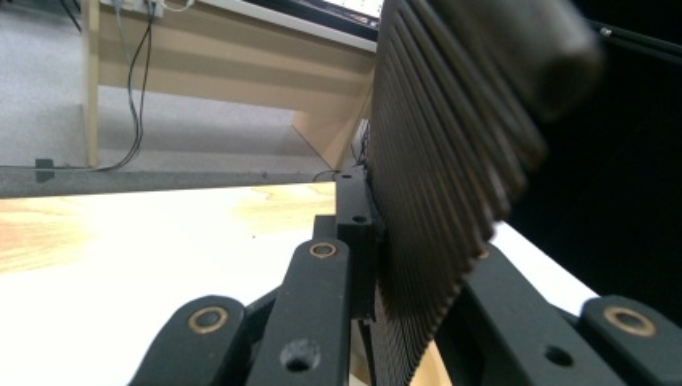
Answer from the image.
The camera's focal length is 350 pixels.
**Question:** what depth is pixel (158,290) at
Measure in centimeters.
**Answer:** Approximately 23.9 cm.

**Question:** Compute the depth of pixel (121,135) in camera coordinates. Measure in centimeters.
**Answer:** 150.2 cm or so.

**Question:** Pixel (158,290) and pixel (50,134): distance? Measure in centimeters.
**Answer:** Roughly 160.4 cm in a straight line.

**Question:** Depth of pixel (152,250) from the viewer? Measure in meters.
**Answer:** Close to 0.271 m.

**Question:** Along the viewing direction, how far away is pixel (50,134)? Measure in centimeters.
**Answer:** Roughly 140.9 cm from the viewpoint.

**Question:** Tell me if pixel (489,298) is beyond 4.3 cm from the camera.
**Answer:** Yes.

